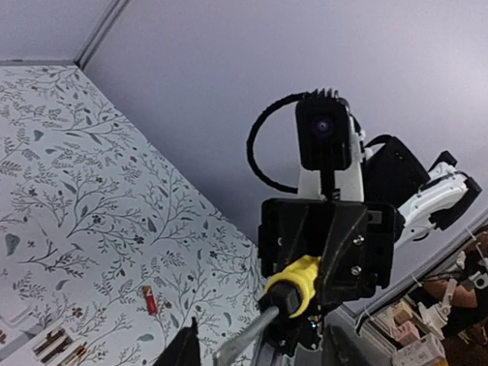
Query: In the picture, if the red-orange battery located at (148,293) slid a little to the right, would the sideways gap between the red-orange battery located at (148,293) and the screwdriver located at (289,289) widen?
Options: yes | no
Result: no
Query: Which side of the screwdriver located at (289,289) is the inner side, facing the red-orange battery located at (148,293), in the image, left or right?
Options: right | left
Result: left
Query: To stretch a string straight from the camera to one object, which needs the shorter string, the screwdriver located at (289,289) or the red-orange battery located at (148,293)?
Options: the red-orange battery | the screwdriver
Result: the screwdriver
